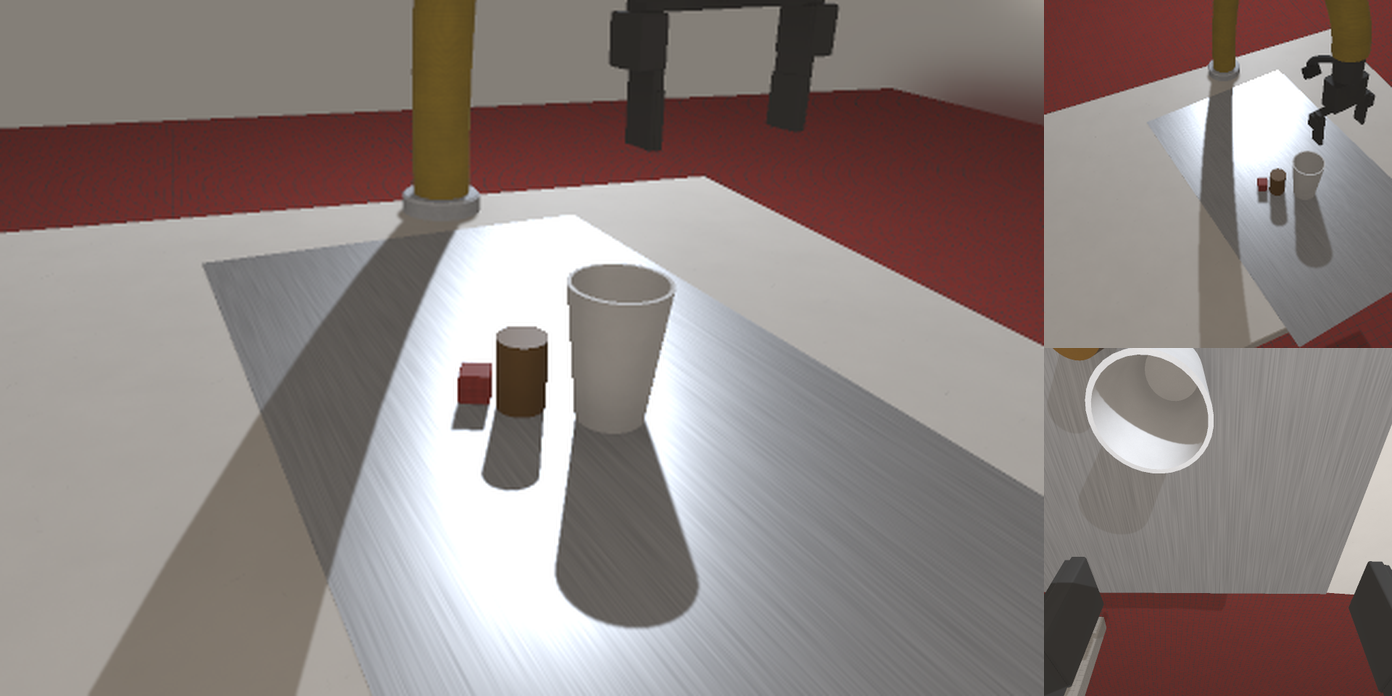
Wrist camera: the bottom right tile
(1) how far the cup at (1151,407) from gripper fingers
Solution: It measures 17.5 centimeters.
